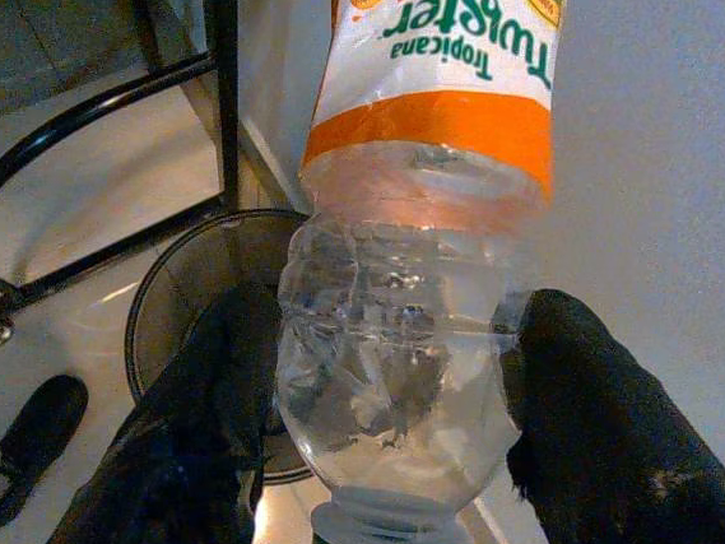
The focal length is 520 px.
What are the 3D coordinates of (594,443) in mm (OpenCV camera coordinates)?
(30, 22, 68)

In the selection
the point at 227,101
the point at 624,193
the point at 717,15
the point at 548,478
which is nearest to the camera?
the point at 548,478

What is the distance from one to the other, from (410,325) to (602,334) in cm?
3.0

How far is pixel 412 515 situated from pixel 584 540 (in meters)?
0.03

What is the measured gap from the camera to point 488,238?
0.278 feet

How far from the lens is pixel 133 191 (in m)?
0.67

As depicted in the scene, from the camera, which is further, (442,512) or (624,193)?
(624,193)

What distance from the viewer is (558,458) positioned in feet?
0.25

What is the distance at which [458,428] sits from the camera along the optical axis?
82 mm

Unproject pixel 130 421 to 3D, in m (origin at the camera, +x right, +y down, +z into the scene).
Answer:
(-0.030, 0.019, 0.066)

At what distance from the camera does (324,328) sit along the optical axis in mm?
84

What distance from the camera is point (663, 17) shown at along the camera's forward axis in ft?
0.65

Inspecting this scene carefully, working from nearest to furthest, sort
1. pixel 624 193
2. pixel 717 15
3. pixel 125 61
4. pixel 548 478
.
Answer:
1. pixel 548 478
2. pixel 717 15
3. pixel 624 193
4. pixel 125 61

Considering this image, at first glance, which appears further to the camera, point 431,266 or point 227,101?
point 227,101

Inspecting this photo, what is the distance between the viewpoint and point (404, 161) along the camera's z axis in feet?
0.27

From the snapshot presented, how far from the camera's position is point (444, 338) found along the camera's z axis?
82mm

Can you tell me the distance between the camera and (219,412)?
6.8cm

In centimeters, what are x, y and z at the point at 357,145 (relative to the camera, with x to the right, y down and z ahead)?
(-0.1, -2.1, 8.5)

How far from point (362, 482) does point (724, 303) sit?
8.91 inches

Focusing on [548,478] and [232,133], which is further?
[232,133]

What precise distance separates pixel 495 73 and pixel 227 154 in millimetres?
533
